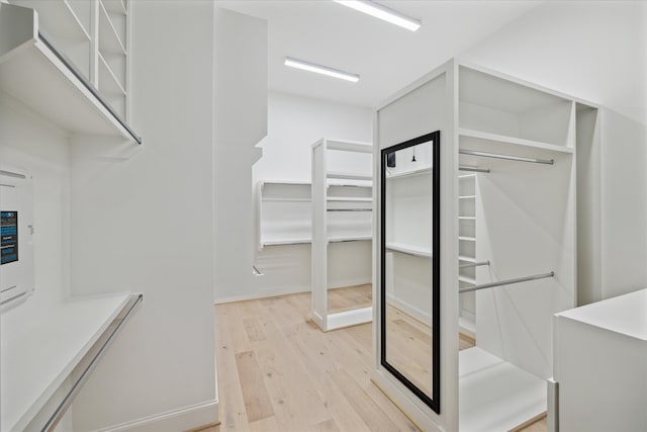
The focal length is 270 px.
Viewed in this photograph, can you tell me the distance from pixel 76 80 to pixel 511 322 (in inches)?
108

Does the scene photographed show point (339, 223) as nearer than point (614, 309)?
No

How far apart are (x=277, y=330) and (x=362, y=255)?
205cm

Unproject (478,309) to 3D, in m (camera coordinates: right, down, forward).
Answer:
(1.33, 0.80, 2.33)

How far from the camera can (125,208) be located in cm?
134

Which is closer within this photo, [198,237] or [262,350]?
[198,237]

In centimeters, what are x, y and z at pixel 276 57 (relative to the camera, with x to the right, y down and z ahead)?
(-54, -181, 310)

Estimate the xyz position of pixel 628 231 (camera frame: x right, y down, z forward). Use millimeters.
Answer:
(1892, 94, 1688)

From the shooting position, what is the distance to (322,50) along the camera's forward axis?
2.99 metres

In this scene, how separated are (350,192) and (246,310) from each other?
7.47 ft

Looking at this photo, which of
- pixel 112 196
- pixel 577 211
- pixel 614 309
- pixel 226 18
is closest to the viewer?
pixel 226 18

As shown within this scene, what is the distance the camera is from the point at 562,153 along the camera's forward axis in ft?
5.62

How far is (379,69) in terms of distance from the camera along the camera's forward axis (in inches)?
134

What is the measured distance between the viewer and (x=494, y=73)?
141cm

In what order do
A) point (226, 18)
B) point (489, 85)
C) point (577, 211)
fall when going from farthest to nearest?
point (577, 211)
point (489, 85)
point (226, 18)

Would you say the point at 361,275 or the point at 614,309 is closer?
the point at 614,309

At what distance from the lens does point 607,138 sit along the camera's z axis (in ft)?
5.85

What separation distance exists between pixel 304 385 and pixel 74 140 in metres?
1.94

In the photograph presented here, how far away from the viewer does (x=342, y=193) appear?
4.27 m

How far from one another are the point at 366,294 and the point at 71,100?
3666 millimetres

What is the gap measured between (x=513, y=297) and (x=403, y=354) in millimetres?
932

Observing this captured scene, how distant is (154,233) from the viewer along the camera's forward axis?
55.1 inches

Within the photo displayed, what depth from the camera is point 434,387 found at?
139 centimetres
